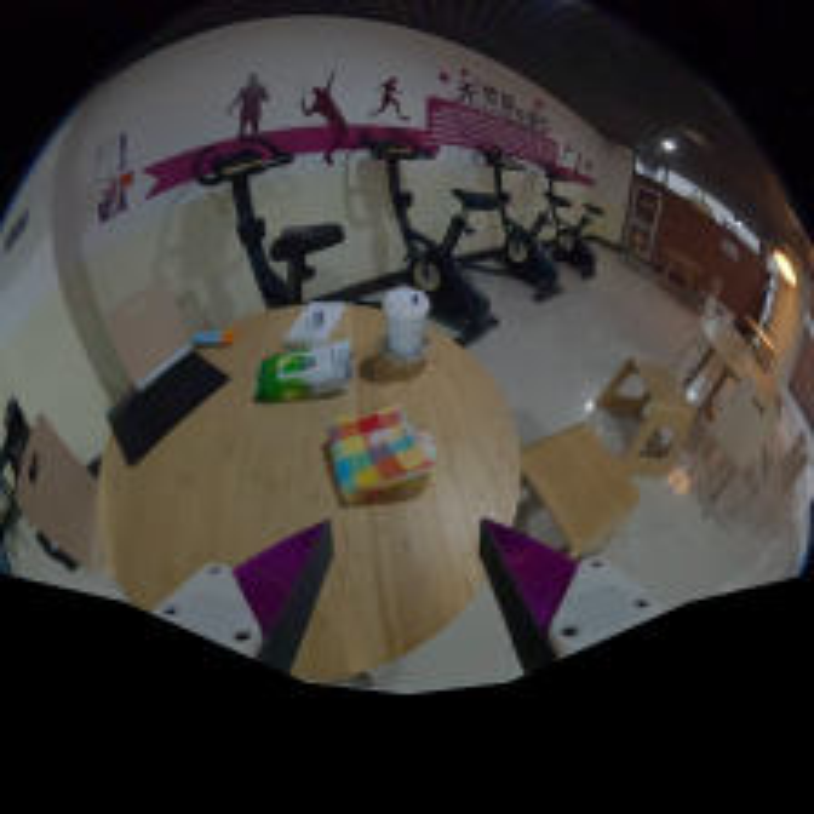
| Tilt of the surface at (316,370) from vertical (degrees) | 84 |
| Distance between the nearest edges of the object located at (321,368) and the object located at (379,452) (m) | 0.119 |
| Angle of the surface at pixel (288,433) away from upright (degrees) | 90 |
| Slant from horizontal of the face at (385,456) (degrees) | 13 |
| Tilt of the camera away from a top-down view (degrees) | 44 |
